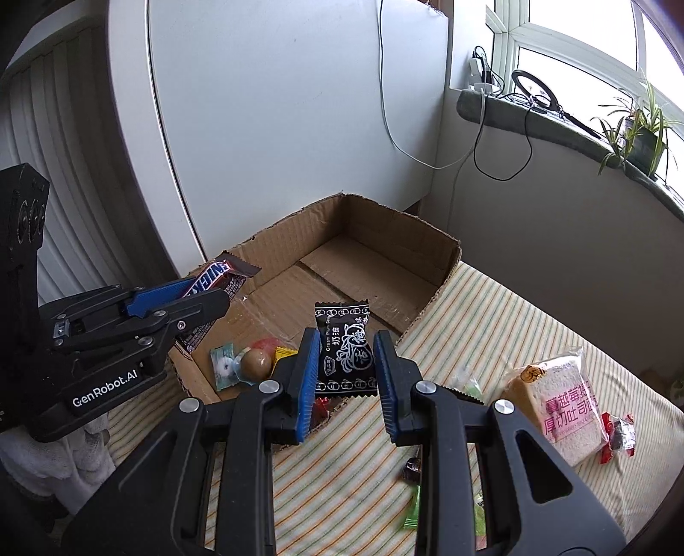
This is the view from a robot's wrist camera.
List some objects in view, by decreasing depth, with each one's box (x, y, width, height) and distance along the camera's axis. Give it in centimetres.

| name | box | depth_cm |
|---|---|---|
| white power adapter | [469, 57, 16, 28] | 50.0 |
| cardboard box | [170, 194, 291, 209] | 32.4 |
| brown round candy | [240, 349, 32, 34] | 19.1 |

